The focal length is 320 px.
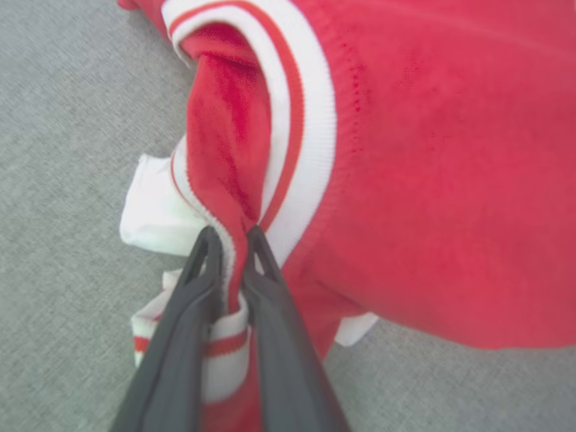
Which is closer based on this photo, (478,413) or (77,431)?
(77,431)

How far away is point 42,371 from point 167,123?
0.375 feet

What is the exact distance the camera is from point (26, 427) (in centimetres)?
10.4

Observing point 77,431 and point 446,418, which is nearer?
point 77,431

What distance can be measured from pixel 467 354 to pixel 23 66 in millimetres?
246

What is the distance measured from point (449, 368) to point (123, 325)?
5.15 inches

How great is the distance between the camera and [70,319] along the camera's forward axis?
115 mm

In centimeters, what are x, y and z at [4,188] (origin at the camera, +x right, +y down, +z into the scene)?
(-12.6, -1.2, 12.5)

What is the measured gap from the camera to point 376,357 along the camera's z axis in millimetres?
130

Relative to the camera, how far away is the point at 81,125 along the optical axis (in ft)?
0.446

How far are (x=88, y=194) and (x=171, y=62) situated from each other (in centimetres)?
7.6

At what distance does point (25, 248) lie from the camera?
11.9 cm

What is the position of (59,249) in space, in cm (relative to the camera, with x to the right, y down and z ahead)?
(-9.5, 1.4, 12.1)

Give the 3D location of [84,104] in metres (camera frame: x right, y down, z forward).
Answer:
(-0.097, -0.053, 0.139)

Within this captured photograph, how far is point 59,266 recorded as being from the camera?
119 millimetres

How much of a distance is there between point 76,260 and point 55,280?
0.038 ft

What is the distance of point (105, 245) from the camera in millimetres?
123

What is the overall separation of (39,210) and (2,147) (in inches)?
1.56

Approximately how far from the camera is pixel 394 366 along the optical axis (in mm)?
130

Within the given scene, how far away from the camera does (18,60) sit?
0.143 metres
